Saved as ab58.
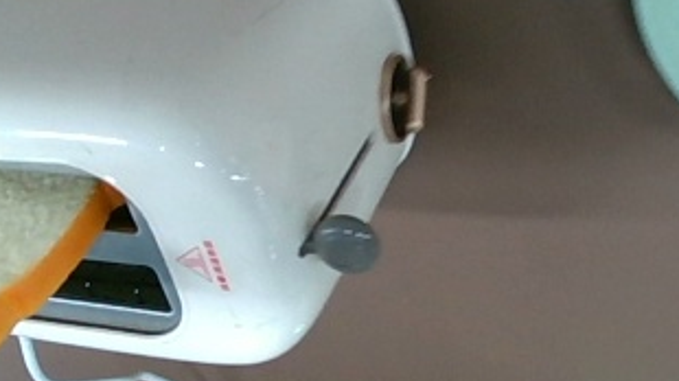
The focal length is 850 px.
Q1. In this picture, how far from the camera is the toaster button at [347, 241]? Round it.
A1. 30cm.

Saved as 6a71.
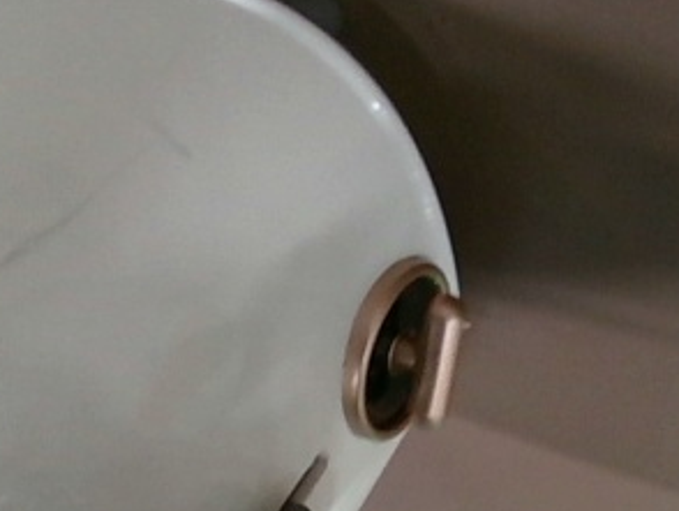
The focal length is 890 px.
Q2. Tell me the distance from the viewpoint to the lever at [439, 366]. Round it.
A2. 18cm.

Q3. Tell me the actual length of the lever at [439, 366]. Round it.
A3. 4cm.

